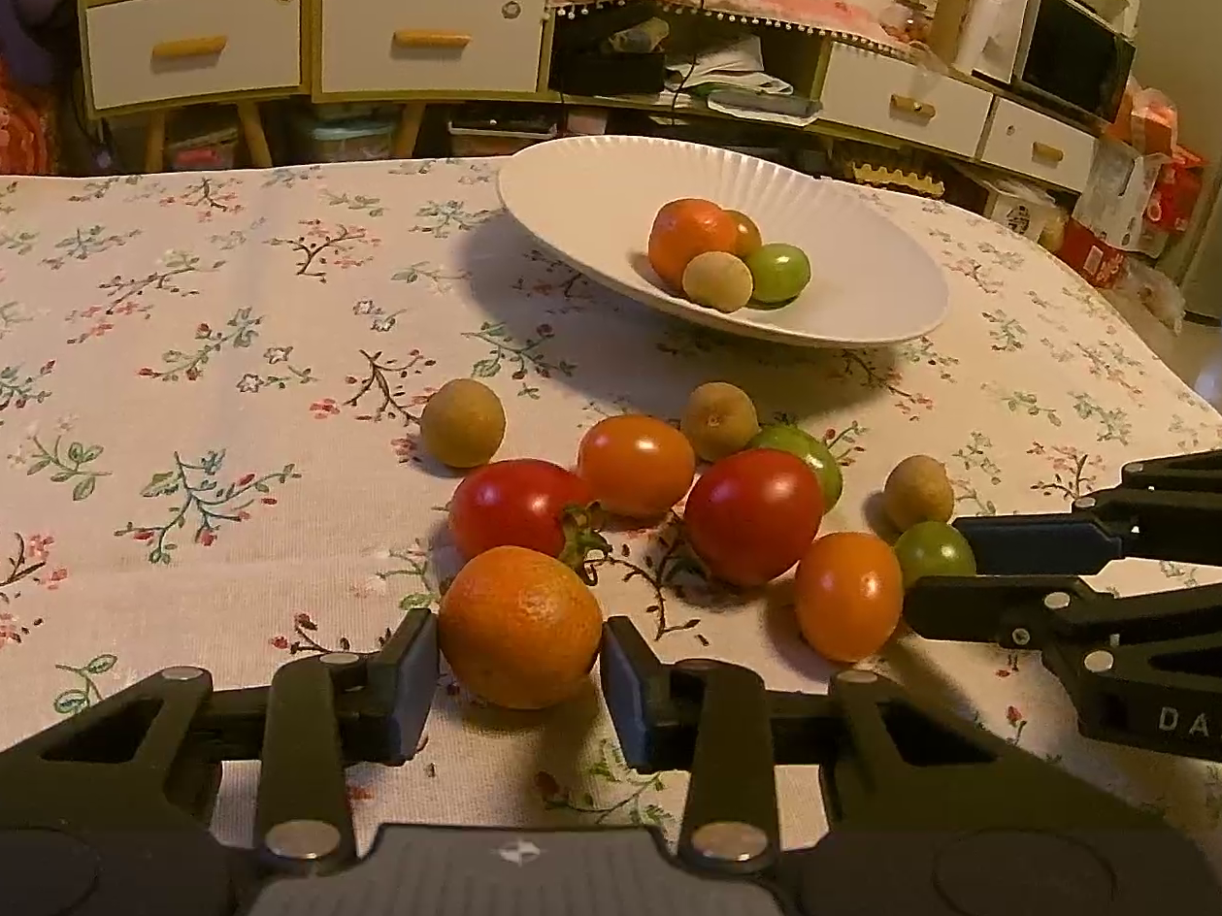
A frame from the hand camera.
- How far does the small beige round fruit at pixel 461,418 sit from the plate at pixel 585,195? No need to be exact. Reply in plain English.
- Around 18 centimetres, point to point.
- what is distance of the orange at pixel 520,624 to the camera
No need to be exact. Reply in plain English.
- I'd say 14 centimetres.
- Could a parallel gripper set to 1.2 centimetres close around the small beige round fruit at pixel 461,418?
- No
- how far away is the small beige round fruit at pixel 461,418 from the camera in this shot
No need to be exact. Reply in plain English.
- I'd say 21 centimetres.
